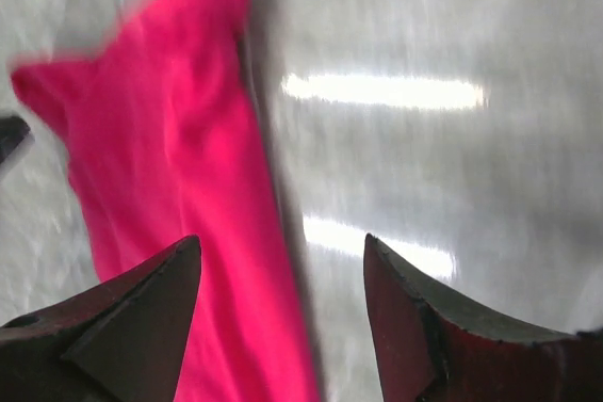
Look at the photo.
1. Before grasping the red cloth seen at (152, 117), should you move the gripper right? (Y/N)
N.
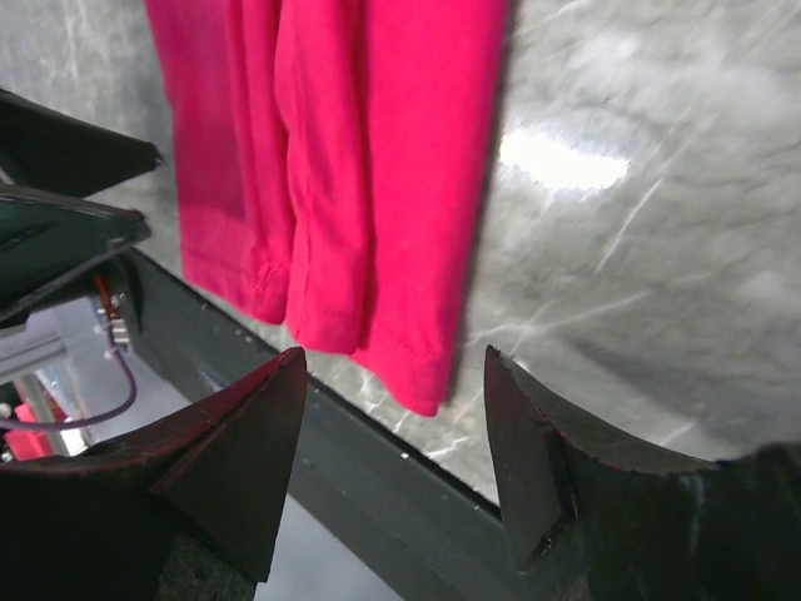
2. Before grasping the red cloth seen at (332, 119), should you move the gripper right? (Y/N)
N.
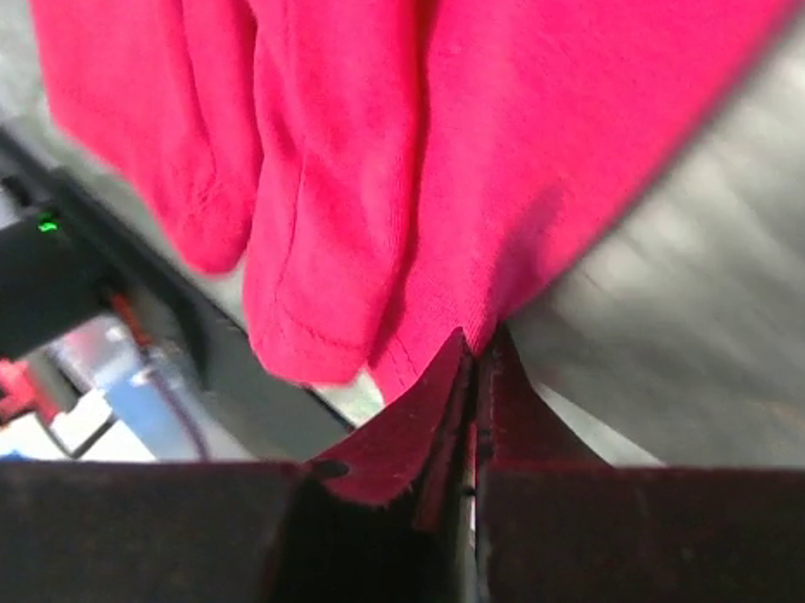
3. Before grasping the red cloth seen at (391, 75), should you move the gripper right? (Y/N)
N.
